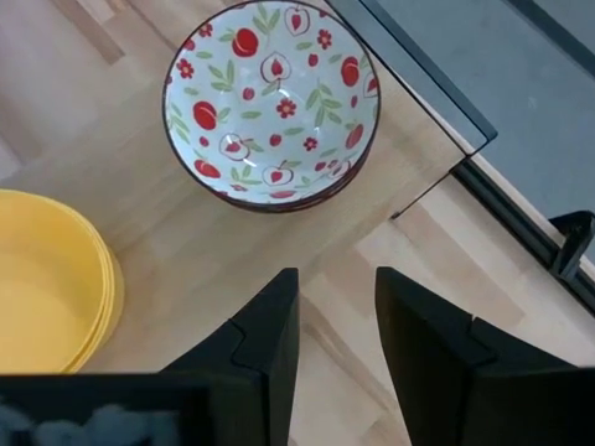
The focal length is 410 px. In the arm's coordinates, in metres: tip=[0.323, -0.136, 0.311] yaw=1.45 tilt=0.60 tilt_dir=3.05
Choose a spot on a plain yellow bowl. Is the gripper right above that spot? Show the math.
Plain yellow bowl: at (19, 279)
Spot straight below the gripper: (324, 313)
Gap right in the image ≈ -0.201 m
Gap up in the image ≈ 0.016 m
Image right, in the arm's axes = (cos(yaw), sin(yaw)) = (cos(1.45), sin(1.45)) = (0.121, 0.993)
Image up, in the arm's axes = (-sin(yaw), cos(yaw)) = (-0.993, 0.121)
Move = gap right * image right + gap up * image up = -0.201 * (0.121, 0.993) + 0.016 * (-0.993, 0.121) = (-0.040, -0.198) m
Target = tip + move = (0.323, -0.136) + (-0.040, -0.198) = (0.283, -0.334) m
Length of the move = sqrt((-0.040)^2 + (-0.198)^2) = 0.202 m
Lined up (within 0.02 m)? 0.202 >= 0.02, so no
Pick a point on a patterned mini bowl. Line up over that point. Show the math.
Patterned mini bowl: at (273, 97)
Spot straight below the gripper: (324, 313)
Gap right in the image ≈ -0.037 m
Gap up in the image ≈ 0.134 m
Image right, in the arm's axes = (cos(yaw), sin(yaw)) = (cos(1.45), sin(1.45)) = (0.121, 0.993)
Image up, in the arm's axes = (-sin(yaw), cos(yaw)) = (-0.993, 0.121)
Move = gap right * image right + gap up * image up = -0.037 * (0.121, 0.993) + 0.134 * (-0.993, 0.121) = (-0.138, -0.021) m
Target = tip + move = (0.323, -0.136) + (-0.138, -0.021) = (0.185, -0.157) m
Length of the move = sqrt((-0.138)^2 + (-0.021)^2) = 0.140 m
Already lined up (within 0.02 m)? 0.140 >= 0.02, so no
